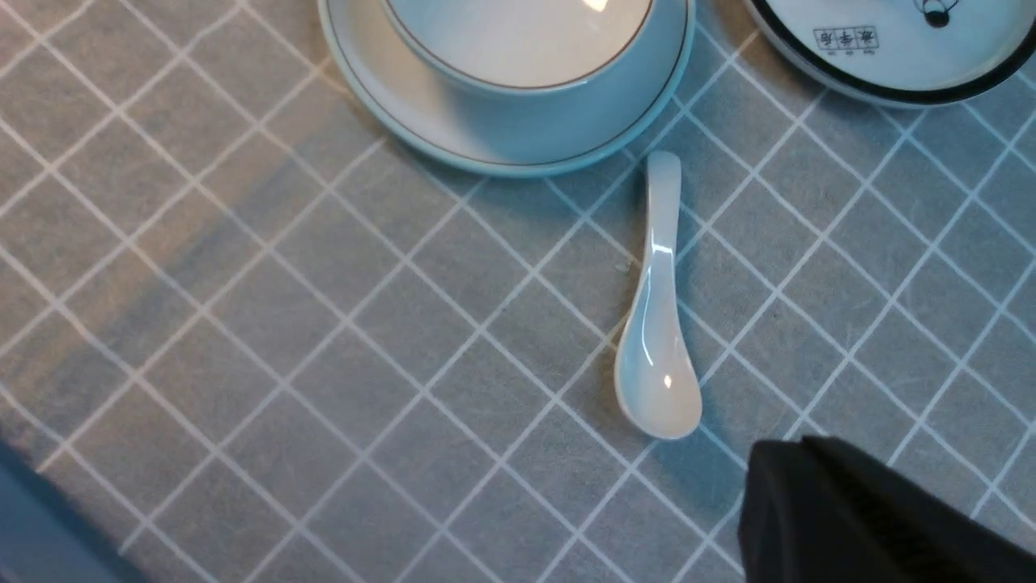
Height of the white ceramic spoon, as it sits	24mm
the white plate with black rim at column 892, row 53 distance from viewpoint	396mm
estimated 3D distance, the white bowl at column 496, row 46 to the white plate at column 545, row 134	47mm
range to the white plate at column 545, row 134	349mm
